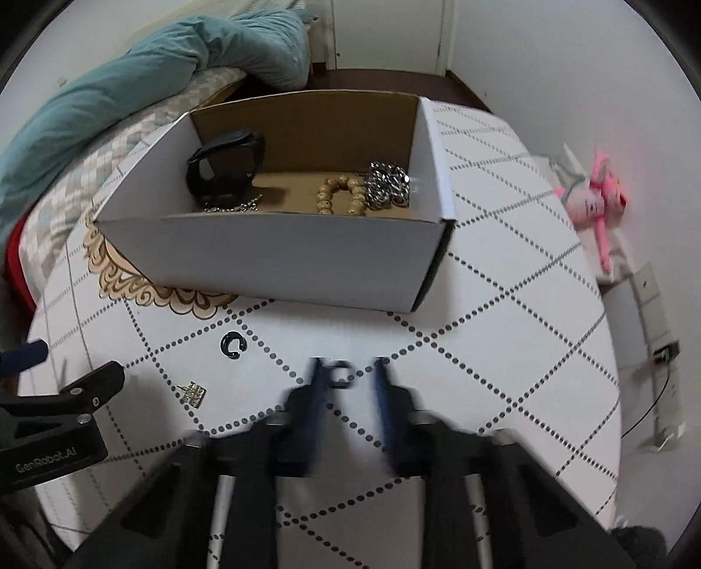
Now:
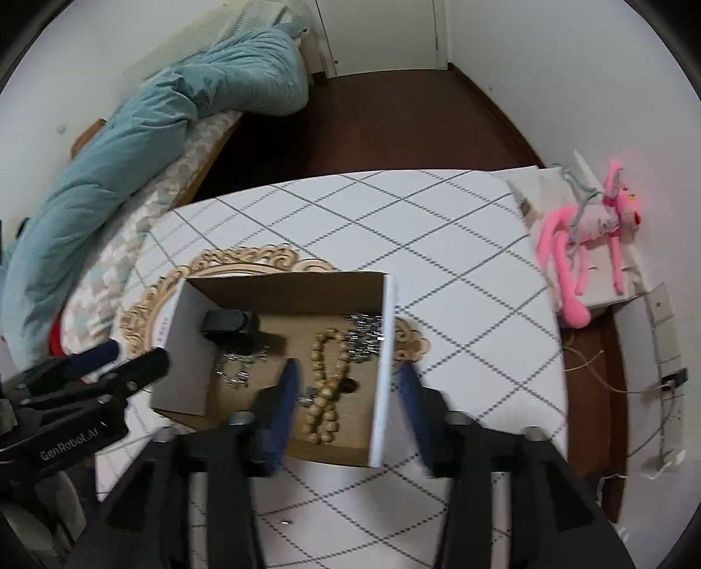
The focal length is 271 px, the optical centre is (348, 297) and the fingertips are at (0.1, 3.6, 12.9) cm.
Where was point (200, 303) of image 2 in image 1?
[189, 145]
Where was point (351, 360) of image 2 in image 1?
[367, 206]
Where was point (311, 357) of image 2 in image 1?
[317, 199]
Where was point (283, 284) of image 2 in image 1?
[293, 116]
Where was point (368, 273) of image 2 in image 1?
[399, 97]
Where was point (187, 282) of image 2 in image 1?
[187, 116]
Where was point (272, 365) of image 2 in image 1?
[263, 214]
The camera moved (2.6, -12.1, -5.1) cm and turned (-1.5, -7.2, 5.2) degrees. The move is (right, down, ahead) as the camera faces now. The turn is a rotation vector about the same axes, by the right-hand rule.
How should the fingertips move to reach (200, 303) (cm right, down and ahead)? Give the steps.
Match in image 1: (189, 145)
Lens distortion: too large to triangulate
Depth by eye ≈ 22.8 cm
Right of the camera ≈ -14.0 cm
Down from the camera ≈ 0.6 cm
From the fingertips = (right, down, depth) - fingertips = (-14.0, 0.6, 22.8) - (0.1, 3.6, 12.9) = (-14.1, -3.0, 9.9) cm
Between the fingers? no
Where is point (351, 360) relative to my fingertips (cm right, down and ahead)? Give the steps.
Match in image 1: (367, 206)
Lens distortion: small
Corrected for the turn = (367, 206) rotated by (1.5, 7.2, -5.2) degrees = (393, 194)
Shift in y = 194 - 360 = -166 px
Pixels from centre = 194 - 297 = -103 px
Depth = (focal length · move down - pixels from centre · move ahead) / shift = (271 · (-12.1) - (-103) · (-5.1)) / (-166) = (-3279.1 - 525.3) / (-166) = -3804.4 / (-166) = 22.9 cm
Right of the camera = (x - centre x) · depth / focal length = (351 - 348) · 22.9 / 271 = 0.3 cm
Down from the camera = (y - centre y) · depth / focal length = (360 - 297) · 22.9 / 271 = 5.3 cm
From the fingertips = (right, down, depth) - fingertips = (0.3, 5.3, 22.9) - (0.1, 3.6, 12.9) = (0.2, 1.7, 10.0) cm
Between the fingers? no
